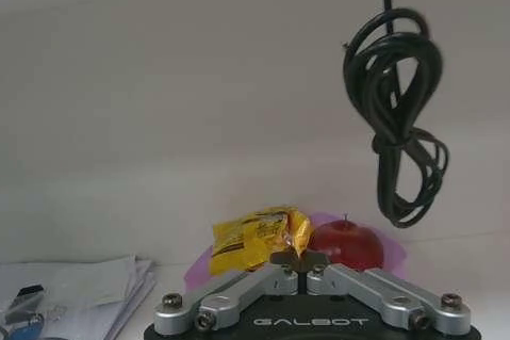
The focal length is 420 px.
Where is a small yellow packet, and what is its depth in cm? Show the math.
Location: (246, 240)
Opposite edges: (212, 253), (309, 223)
Apparent span = √((309 − 212)² + (253 − 223)²) = 102 px
Real span ≈ 10.2 cm
Depth = focal length × real span ÷ apparent span = 420 × 10.2 ÷ 102 = 42.0 cm
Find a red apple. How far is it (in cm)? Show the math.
Location: (350, 244)
Opposite edges: (315, 229), (383, 261)
Apparent span = √((383 − 315)² + (261 − 229)²) = 75 px
Real span ≈ 7.0 cm
Depth = focal length × real span ÷ apparent span = 420 × 7.0 ÷ 75 = 39.2 cm
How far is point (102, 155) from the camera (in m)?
0.49
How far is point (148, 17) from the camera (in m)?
0.43
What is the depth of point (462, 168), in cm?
47.0
